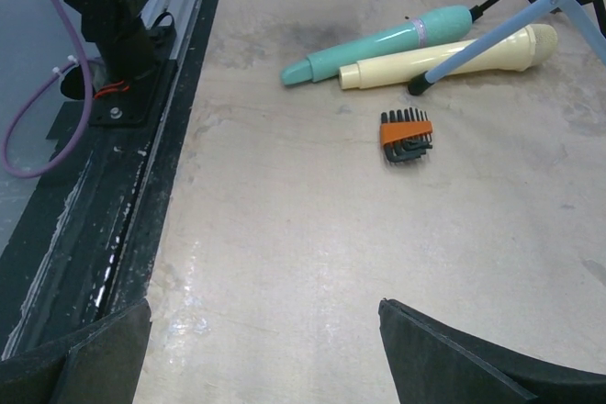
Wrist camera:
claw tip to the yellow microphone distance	17.5 in
